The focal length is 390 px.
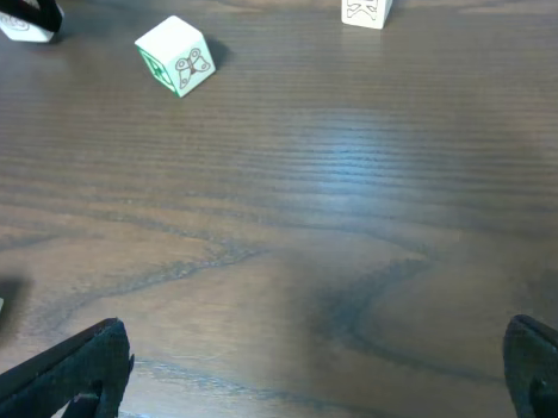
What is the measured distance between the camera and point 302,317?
0.18 meters

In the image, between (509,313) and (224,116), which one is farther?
(224,116)

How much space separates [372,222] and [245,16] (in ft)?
0.59

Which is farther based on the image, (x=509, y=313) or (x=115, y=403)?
(x=509, y=313)

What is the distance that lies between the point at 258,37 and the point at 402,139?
0.12m

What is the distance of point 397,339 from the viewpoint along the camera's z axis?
166 mm

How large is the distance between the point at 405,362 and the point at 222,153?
0.473 feet

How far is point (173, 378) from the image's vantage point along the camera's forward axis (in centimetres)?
17.3

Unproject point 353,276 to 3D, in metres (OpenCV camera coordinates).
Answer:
(0.035, 0.032, 0.181)

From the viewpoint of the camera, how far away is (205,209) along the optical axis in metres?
0.21

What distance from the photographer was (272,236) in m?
0.20

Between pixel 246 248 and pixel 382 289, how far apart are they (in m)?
0.07

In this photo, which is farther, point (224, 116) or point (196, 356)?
point (224, 116)

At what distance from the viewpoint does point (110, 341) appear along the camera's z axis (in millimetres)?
93

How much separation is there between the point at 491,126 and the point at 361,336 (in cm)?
13.7

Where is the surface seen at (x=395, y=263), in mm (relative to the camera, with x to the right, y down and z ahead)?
(56, 26, 181)

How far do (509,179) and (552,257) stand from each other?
0.145 feet

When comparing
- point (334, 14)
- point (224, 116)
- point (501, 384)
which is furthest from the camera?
point (334, 14)

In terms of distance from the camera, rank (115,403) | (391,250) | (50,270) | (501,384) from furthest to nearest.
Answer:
(50,270)
(391,250)
(501,384)
(115,403)

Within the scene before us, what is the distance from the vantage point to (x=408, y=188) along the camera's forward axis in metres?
0.20

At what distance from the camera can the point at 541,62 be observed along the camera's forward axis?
0.725 feet

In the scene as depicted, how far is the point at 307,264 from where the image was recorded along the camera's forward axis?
187mm

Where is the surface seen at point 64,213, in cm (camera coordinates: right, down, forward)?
(-11.6, 0.3, 22.0)
